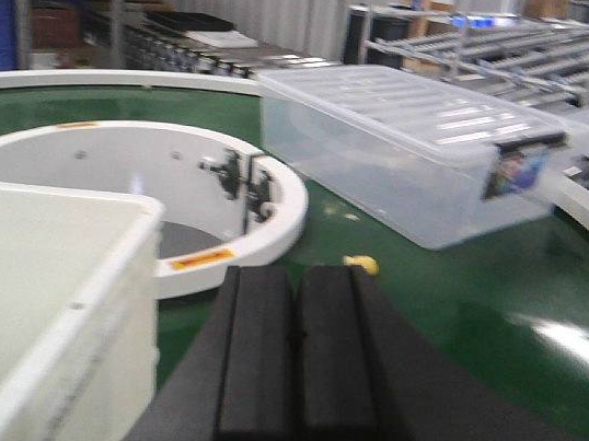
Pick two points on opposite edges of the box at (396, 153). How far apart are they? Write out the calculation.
True size ≈ 59.3 cm
Edges: (263, 113), (545, 198)
Size in the image = √((545 - 263)² + (198 - 113)²) = 295 px
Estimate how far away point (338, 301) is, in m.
0.107
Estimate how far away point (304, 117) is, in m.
1.073
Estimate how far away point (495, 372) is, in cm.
60.0
